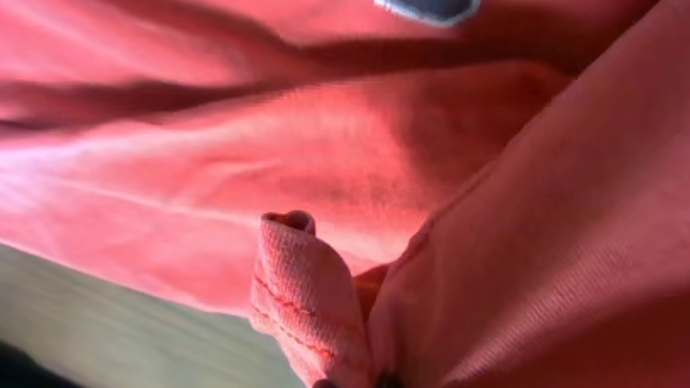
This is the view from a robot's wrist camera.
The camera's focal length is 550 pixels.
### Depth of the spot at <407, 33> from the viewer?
Roughly 13 centimeters.

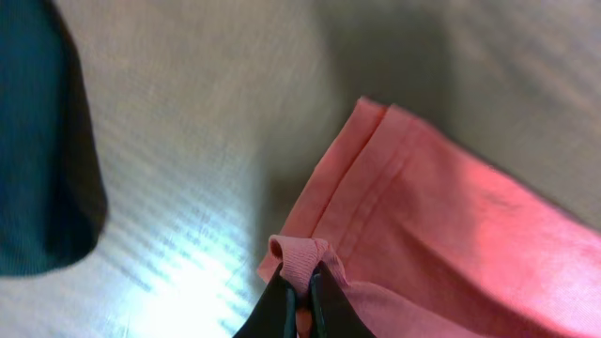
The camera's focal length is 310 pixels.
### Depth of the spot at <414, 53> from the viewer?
Roughly 16 centimeters.

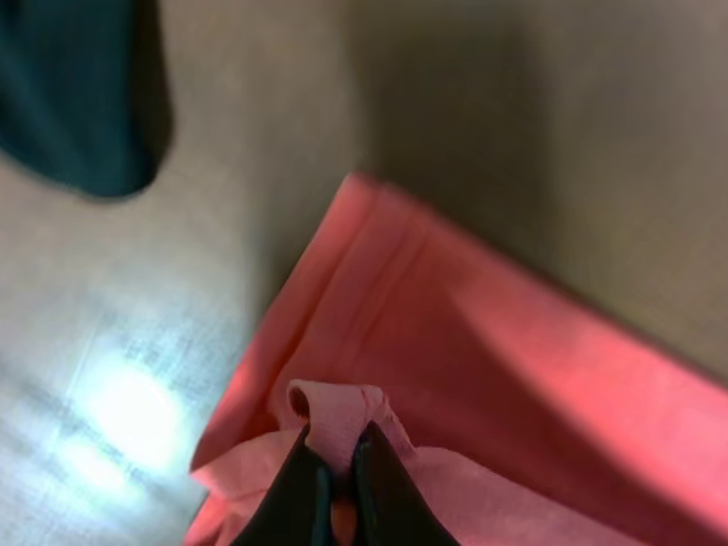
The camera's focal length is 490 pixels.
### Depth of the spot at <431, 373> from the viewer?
Roughly 18 centimeters.

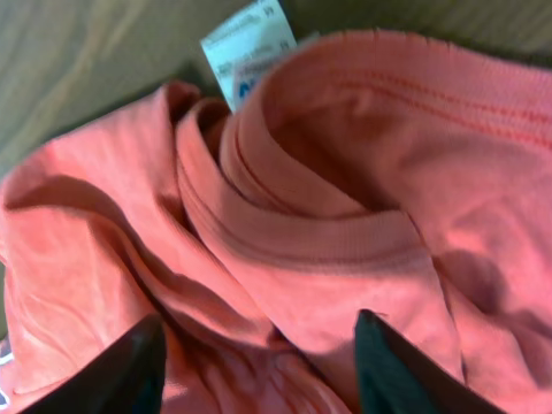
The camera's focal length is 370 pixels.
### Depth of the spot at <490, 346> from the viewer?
Roughly 13 centimeters.

